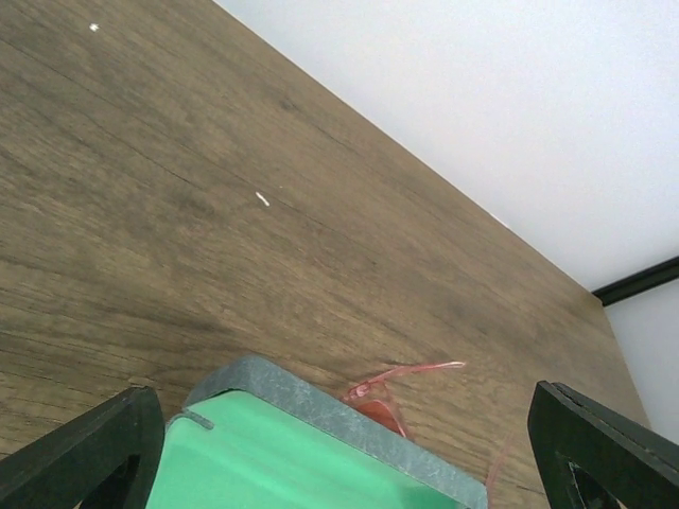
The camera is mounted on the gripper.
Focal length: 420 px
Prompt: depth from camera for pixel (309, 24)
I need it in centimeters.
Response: Approx. 48.5 cm.

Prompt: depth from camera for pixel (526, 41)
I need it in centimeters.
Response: Approx. 48.5 cm.

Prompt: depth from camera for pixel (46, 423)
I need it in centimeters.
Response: Approx. 18.5 cm.

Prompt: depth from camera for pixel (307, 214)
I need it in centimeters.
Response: Approx. 37.4 cm.

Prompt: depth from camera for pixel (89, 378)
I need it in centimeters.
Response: Approx. 20.5 cm.

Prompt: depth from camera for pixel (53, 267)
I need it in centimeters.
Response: Approx. 21.8 cm.

